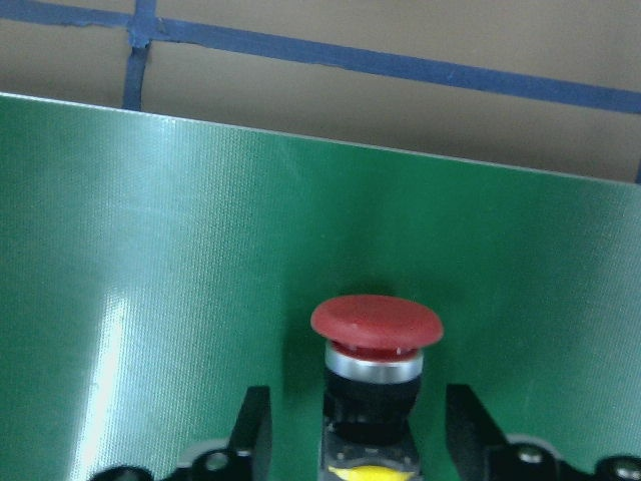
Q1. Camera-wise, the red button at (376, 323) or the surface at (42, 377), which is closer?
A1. Closer: the red button at (376, 323)

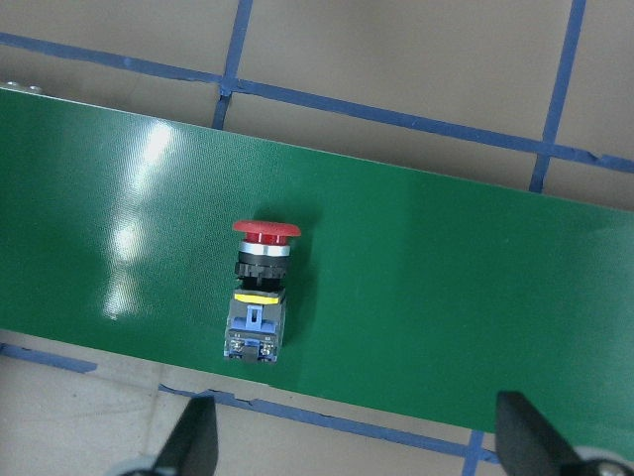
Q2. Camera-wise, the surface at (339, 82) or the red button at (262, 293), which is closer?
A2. Closer: the red button at (262, 293)

